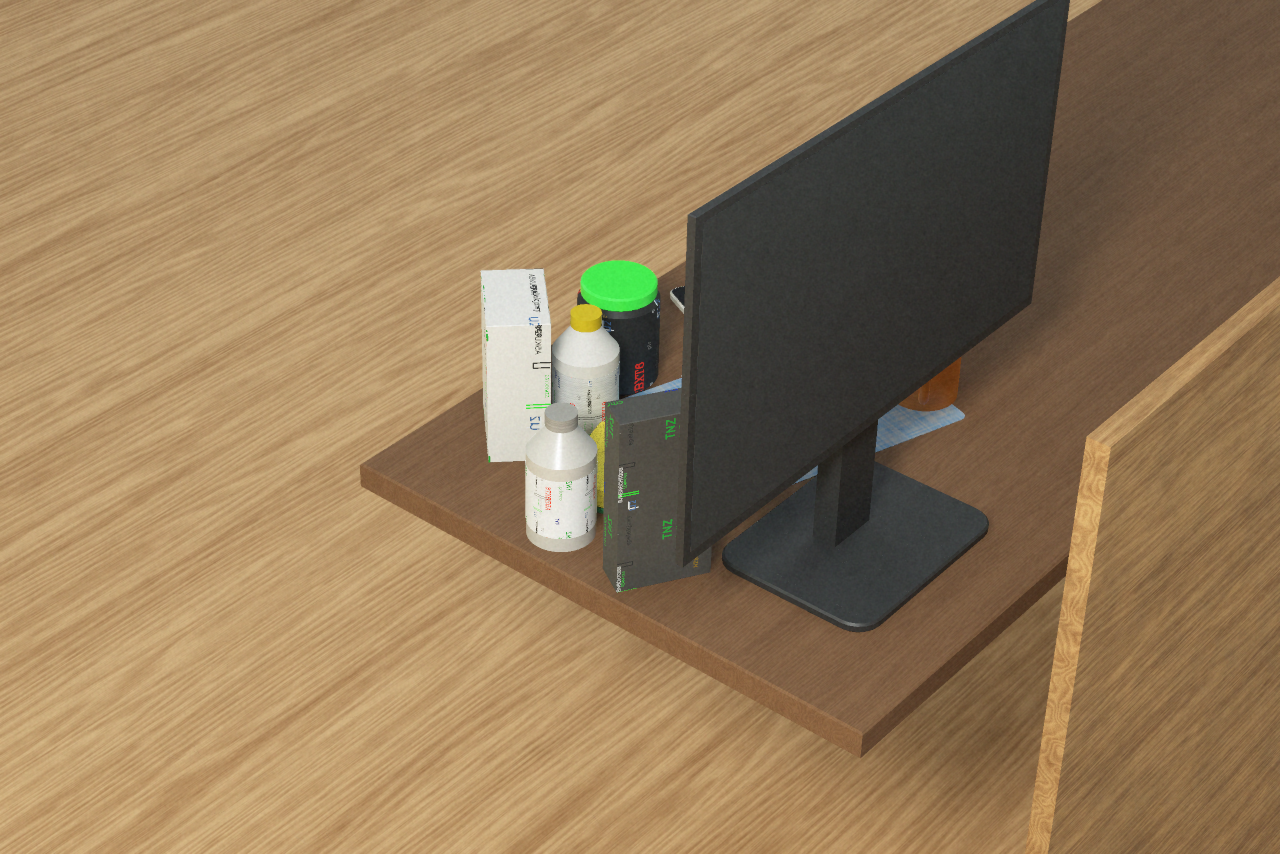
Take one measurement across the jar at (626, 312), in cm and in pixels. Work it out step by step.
Physical size: about 12.6 cm
Endpoints: (603, 262), (656, 376)
Size in the image = sqrt((656 - 603)^2 + (376 - 262)^2) = 126 px
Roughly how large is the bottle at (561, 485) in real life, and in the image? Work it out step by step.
Physical size: about 14.2 cm
Endpoints: (561, 402), (561, 551)
Size in the image = 551 - 402 = 149 px
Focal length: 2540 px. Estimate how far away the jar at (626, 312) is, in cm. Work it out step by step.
Distance from the camera = focal length * physical size / size in the image = 2540 * 12.6 / 126 = 254.0 cm
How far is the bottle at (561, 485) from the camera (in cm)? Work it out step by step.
Distance from the camera = focal length * physical size / size in the image = 2540 * 14.2 / 149 = 242.1 cm
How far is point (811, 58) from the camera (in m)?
4.754
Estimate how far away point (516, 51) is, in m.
4.753
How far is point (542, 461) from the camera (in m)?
2.275
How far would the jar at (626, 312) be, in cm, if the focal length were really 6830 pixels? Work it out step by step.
Distance from the camera = focal length * physical size / size in the image = 6830 * 12.6 / 126 = 683.0 cm
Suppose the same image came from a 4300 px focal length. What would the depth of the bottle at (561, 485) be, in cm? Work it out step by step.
Distance from the camera = focal length * physical size / size in the image = 4300 * 14.2 / 149 = 409.8 cm
